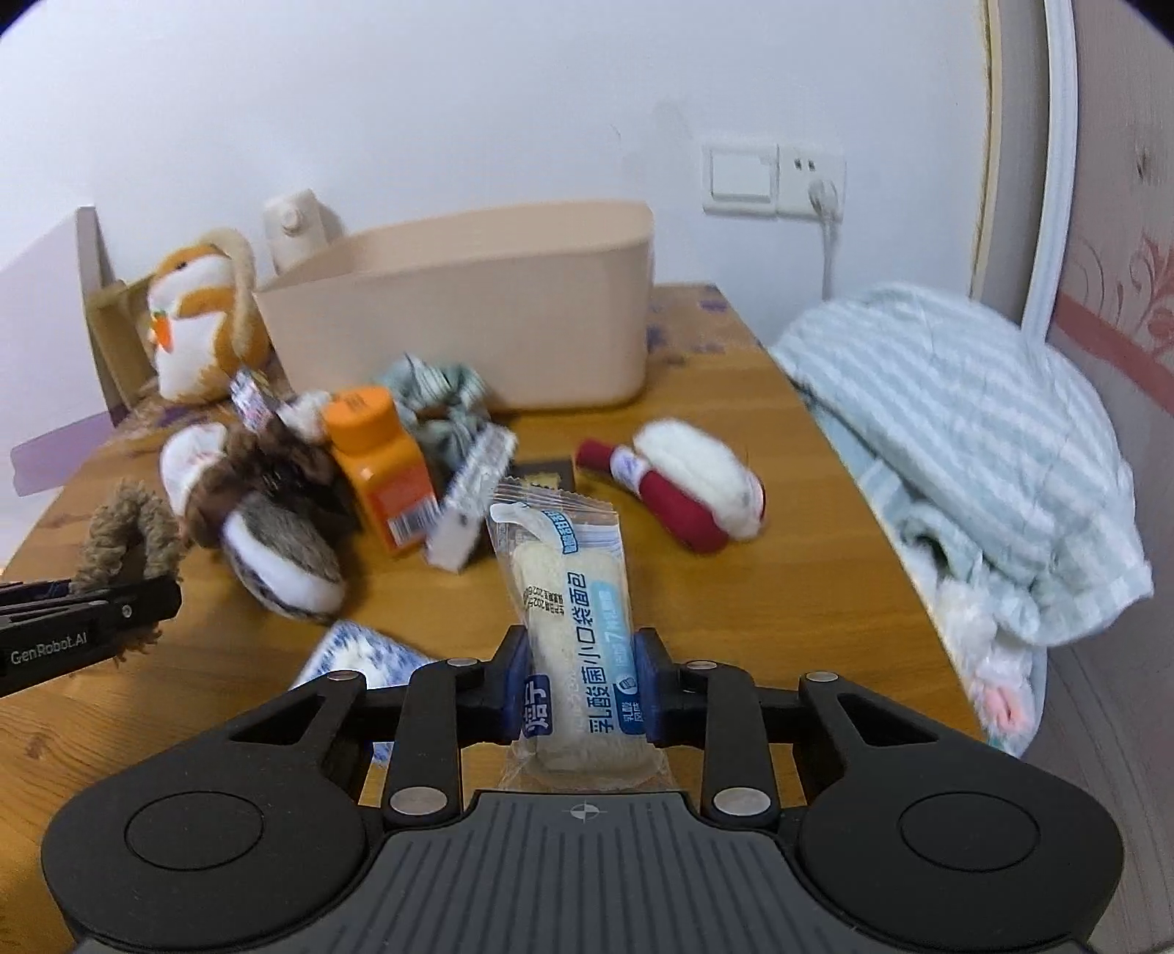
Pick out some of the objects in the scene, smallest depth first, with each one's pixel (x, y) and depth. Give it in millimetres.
1. blue and white packet: [560, 555]; 136 mm
2. blue and white packet: [384, 662]; 207 mm
3. orange bottle: [387, 470]; 250 mm
4. beige storage bin: [548, 302]; 309 mm
5. gray-green scrunchie: [415, 385]; 323 mm
6. orange and white plush: [207, 324]; 411 mm
7. white wall socket: [799, 166]; 491 mm

